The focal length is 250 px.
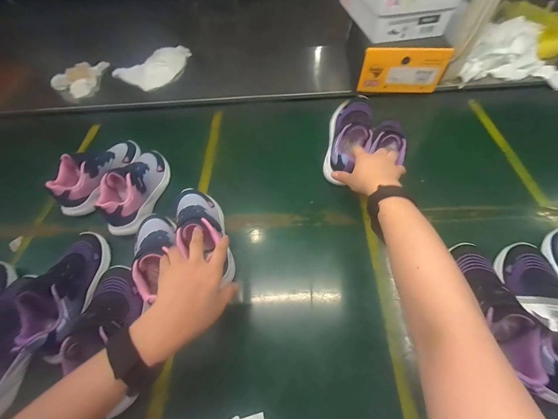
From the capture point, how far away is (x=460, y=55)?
0.627 m

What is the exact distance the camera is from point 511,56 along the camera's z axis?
0.655m

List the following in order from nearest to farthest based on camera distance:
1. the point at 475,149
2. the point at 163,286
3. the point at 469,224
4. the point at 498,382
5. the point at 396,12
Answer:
the point at 498,382 → the point at 163,286 → the point at 469,224 → the point at 396,12 → the point at 475,149

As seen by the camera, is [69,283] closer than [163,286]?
No

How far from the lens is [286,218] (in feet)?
1.647

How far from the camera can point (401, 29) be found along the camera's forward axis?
0.583m

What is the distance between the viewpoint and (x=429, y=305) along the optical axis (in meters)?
0.218

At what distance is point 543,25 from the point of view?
0.711 meters

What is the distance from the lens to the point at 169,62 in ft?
2.773

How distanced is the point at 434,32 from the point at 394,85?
0.463 feet

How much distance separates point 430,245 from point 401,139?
0.976 feet

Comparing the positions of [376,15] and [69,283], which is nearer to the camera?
[69,283]

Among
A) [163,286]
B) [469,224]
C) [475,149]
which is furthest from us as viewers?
[475,149]

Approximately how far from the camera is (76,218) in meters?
0.528

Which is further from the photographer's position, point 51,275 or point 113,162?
point 113,162

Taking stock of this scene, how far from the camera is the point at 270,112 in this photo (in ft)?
2.417

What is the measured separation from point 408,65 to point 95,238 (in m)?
0.799

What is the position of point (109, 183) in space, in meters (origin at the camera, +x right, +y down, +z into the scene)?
(-0.332, -0.051, 0.482)

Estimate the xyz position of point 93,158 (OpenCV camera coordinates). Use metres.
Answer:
(-0.395, -0.108, 0.525)

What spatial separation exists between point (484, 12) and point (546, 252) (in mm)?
528

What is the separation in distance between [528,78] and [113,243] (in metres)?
1.102

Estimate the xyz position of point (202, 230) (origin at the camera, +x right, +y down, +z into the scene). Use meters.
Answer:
(-0.123, 0.034, 0.400)

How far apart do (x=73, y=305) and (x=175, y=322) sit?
9.40 inches
